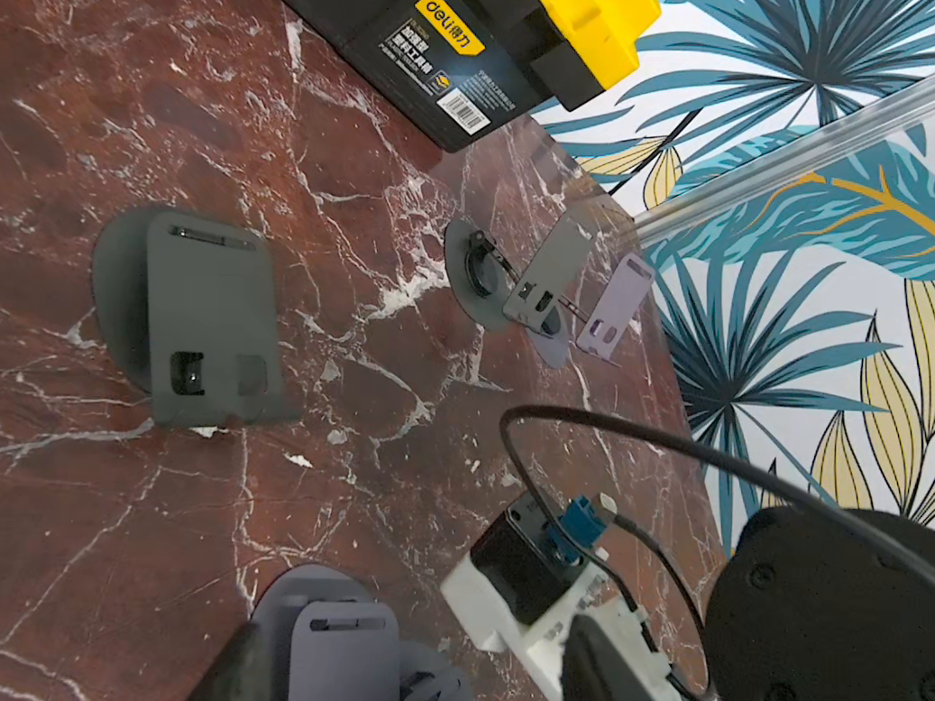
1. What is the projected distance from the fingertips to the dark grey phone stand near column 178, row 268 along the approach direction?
15.7 cm
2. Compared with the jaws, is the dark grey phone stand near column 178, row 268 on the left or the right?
left
